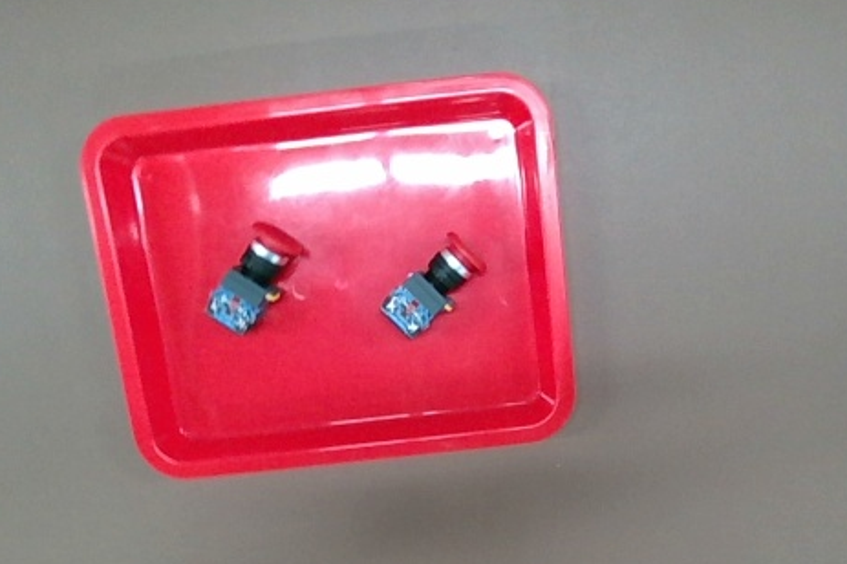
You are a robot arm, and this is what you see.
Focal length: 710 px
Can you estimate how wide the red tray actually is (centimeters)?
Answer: 32.8 cm
